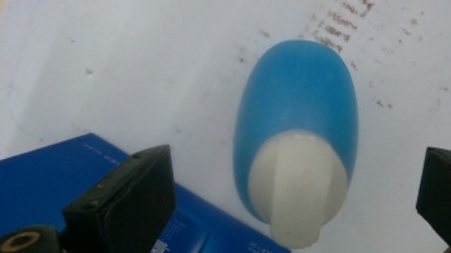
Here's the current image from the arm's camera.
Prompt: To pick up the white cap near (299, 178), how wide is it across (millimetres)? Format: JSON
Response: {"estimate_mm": 32}

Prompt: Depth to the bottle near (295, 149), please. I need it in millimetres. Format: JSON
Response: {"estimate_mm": 90}

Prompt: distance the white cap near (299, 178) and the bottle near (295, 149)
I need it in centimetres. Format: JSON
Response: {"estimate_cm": 1.0}

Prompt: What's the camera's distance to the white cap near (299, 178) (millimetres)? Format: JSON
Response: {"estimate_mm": 85}

